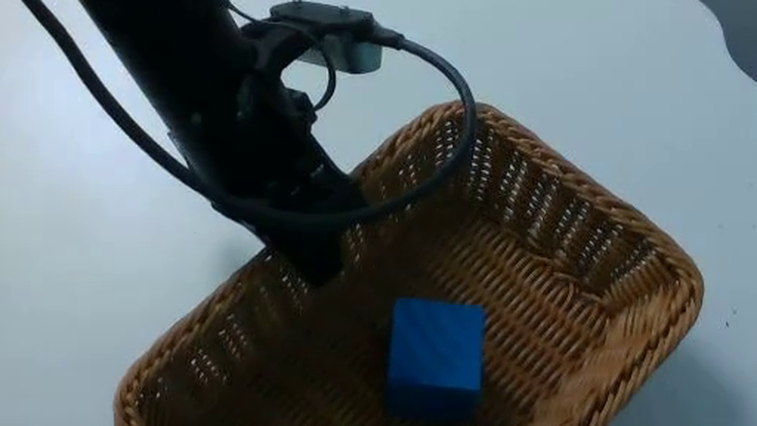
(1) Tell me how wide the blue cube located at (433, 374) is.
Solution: 48 millimeters
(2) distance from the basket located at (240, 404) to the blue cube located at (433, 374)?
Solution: 119 millimeters
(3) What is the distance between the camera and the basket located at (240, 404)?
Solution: 519 millimeters
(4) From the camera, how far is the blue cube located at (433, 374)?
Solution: 473 millimeters
